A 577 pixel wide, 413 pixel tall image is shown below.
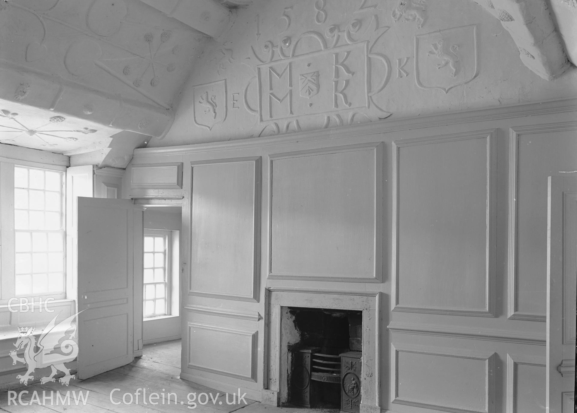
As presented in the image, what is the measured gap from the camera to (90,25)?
4.81 metres

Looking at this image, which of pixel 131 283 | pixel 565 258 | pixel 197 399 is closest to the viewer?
pixel 565 258

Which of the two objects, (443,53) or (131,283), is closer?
(443,53)

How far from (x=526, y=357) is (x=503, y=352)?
0.18 m

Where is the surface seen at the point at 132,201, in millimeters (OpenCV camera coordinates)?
(-2103, -73, 6523)

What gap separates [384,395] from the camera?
15.0ft

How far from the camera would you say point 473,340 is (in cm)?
416

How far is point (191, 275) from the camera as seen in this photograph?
5.87 meters

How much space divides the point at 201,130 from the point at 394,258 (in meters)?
2.91

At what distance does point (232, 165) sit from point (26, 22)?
2.43 meters

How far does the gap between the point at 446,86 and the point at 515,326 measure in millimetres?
2182

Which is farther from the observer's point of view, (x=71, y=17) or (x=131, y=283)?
(x=131, y=283)

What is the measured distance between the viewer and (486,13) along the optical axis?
13.8ft

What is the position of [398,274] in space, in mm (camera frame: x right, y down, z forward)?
(1039, 636, 4539)

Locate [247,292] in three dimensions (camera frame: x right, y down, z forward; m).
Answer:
(-0.46, 0.97, 5.41)

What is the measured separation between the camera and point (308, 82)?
5.15m

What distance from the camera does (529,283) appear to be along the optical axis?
398 cm

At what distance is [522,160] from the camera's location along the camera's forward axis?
13.3ft

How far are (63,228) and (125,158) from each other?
136 cm

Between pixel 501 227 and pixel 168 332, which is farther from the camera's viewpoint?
pixel 168 332

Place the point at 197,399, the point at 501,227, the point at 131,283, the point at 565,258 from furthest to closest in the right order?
the point at 131,283 → the point at 197,399 → the point at 501,227 → the point at 565,258

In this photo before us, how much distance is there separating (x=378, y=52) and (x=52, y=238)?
4.90 metres

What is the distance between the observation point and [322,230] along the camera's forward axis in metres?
4.97
